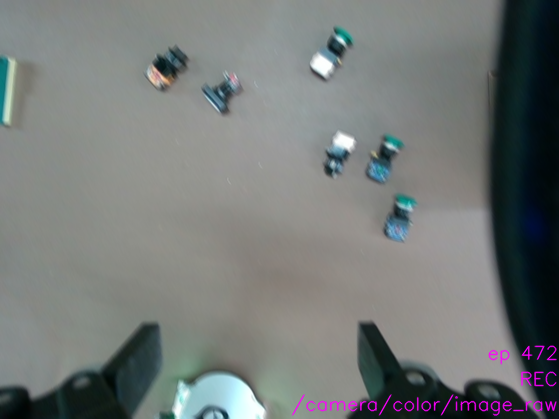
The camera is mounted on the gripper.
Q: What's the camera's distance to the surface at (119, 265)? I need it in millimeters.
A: 692
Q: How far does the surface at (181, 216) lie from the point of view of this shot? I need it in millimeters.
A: 666
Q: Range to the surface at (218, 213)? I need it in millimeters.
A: 660
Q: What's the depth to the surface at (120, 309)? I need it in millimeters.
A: 709
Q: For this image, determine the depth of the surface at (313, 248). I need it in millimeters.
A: 661
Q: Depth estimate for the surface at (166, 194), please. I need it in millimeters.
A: 659
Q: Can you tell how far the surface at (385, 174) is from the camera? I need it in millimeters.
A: 604
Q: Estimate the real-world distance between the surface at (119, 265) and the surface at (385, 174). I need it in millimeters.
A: 557
